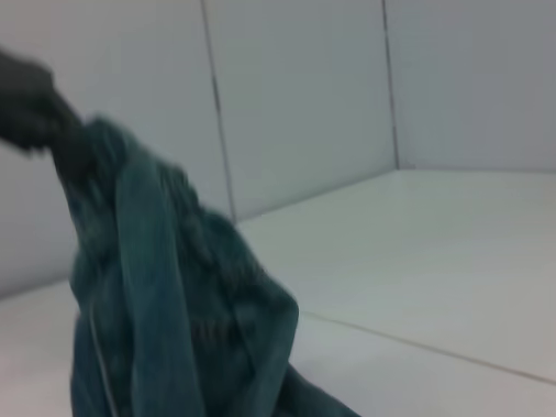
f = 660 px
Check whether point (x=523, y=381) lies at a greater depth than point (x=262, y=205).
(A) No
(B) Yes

A

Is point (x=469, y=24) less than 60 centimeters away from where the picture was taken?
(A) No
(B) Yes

A

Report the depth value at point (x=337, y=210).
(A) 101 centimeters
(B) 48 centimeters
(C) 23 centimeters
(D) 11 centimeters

A

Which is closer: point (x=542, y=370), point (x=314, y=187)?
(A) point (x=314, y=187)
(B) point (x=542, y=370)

B

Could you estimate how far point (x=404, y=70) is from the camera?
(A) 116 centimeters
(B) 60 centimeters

A

